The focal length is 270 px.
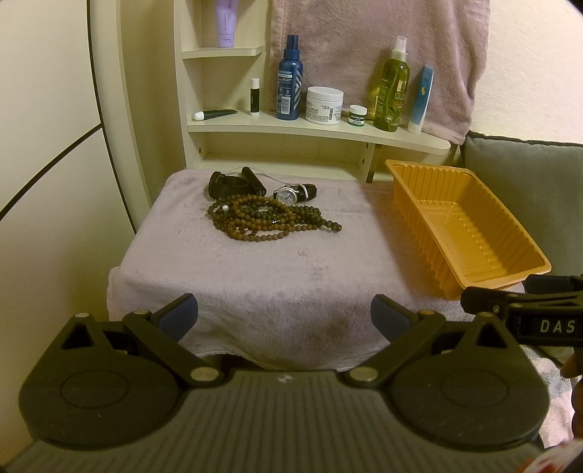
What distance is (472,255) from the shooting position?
349 mm

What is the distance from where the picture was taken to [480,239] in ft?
1.226

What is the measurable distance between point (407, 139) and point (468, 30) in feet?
0.875

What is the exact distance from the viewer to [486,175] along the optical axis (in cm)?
39.4

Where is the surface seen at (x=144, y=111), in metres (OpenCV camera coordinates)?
(-0.287, -0.243, 0.468)

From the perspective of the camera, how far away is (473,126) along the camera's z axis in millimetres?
481

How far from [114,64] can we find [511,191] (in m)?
0.737

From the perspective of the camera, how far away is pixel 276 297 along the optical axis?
0.288 metres

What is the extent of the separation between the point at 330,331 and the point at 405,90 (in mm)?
393

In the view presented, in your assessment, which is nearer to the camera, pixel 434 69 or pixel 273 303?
pixel 273 303

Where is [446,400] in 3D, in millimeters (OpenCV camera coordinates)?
(36, 37, 44)

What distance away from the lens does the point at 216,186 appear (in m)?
0.383

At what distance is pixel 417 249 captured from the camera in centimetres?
35.3

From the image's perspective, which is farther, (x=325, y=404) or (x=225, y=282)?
(x=225, y=282)

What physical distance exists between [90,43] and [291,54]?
1.241 ft

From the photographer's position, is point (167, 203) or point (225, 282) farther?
point (167, 203)

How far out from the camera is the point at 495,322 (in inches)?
2.70

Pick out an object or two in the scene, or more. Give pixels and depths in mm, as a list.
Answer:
- empty orange tray (470,233): 386 mm
- wristwatch (292,195): 390 mm
- shelf (317,127): 412 mm
- towel-covered table (255,266): 316 mm
- pink towel (375,47): 371 mm
- black strap (233,184): 412 mm
